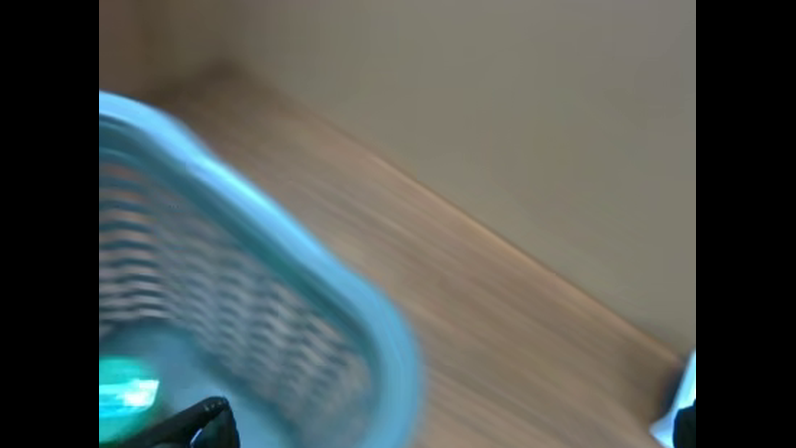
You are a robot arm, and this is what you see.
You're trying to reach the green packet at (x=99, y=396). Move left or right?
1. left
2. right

1

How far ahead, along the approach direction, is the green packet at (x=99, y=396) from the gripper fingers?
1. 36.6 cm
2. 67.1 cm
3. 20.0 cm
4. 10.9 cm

3

